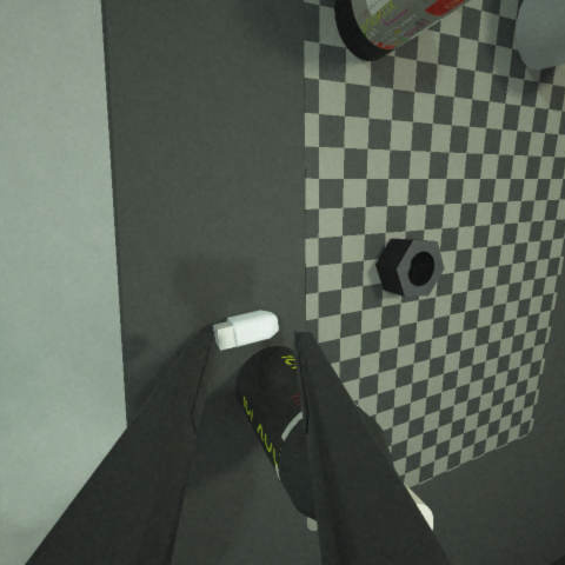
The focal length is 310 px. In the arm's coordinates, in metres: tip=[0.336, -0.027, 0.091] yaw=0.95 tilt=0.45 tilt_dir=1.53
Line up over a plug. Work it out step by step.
Plug: at (245, 328)
Where the gripper would land: (222, 304)
Gap right in the picture ≈ 0.008 m
Gap up in the picture ≈ -0.010 m
Picture right, in the arm's axes = (cos(yaw), sin(yaw)) = (cos(0.95), sin(0.95)) = (0.582, 0.813)
Picture up, in the arm's axes = (-sin(yaw), cos(yaw)) = (-0.813, 0.582)
Move = gap right × picture right + gap up × picture up = 0.008 × (0.582, 0.813) + (-0.010) × (-0.813, 0.582) = (0.013, 0.001) m
Goal = tip + move = (0.336, -0.027) + (0.013, 0.001) = (0.349, -0.026) m
Length of the move = √(0.013² + 0.001²) = 0.013 m
Lined up to begin with (within 0.02 m)? 0.013 < 0.02, so yes
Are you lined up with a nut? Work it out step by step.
Nut: at (419, 268)
Where the gripper would land: (222, 304)
Gap right in the picture ≈ 0.147 m
Gap up in the picture ≈ 0.013 m
Picture right, in the arm's axes = (cos(yaw), sin(yaw)) = (cos(0.95), sin(0.95)) = (0.582, 0.813)
Picture up, in the arm's axes = (-sin(yaw), cos(yaw)) = (-0.813, 0.582)
Move = gap right × picture right + gap up × picture up = 0.147 × (0.582, 0.813) + 0.013 × (-0.813, 0.582) = (0.075, 0.127) m
Goal = tip + move = (0.336, -0.027) + (0.075, 0.127) = (0.411, 0.100) m
Length of the move = √(0.075² + 0.127²) = 0.147 m
Lined up (within 0.02 m)? 0.147 ≥ 0.02, so no
